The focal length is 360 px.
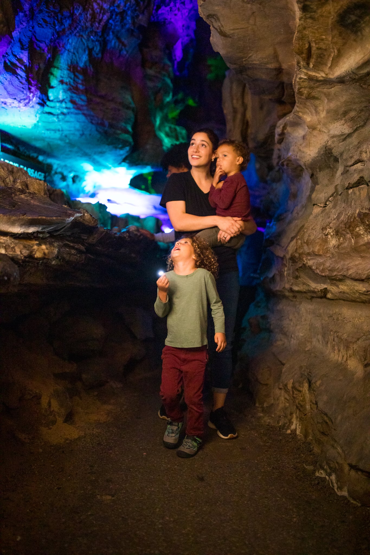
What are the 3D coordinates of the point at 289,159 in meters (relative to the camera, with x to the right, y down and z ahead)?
(1.05, -1.19, 3.61)

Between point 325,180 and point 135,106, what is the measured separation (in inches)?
133

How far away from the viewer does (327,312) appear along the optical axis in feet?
9.41

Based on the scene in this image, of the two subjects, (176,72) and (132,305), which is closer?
(132,305)

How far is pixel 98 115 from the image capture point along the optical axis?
182 inches

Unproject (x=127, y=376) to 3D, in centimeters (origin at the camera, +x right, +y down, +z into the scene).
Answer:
(-65, 111, 404)

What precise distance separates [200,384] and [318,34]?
240cm

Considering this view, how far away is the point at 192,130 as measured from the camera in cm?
646

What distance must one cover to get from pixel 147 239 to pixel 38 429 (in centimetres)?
218

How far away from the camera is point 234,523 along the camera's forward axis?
1849 millimetres

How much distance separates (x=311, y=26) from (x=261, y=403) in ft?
9.68

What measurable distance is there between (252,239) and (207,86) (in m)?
3.22

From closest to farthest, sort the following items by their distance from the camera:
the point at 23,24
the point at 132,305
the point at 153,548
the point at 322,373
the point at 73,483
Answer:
the point at 153,548 → the point at 73,483 → the point at 322,373 → the point at 23,24 → the point at 132,305

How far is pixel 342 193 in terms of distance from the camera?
272 centimetres

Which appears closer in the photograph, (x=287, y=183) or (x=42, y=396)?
(x=42, y=396)

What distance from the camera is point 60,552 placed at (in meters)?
1.56

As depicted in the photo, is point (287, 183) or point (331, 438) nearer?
point (331, 438)

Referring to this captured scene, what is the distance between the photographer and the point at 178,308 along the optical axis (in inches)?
106

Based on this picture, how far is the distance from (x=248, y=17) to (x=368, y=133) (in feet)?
4.67

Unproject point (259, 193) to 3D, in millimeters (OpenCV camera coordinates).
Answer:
(1073, -1216, 5176)

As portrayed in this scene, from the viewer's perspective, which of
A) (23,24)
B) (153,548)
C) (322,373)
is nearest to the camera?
(153,548)

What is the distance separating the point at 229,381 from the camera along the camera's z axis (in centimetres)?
293

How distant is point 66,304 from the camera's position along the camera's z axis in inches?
143
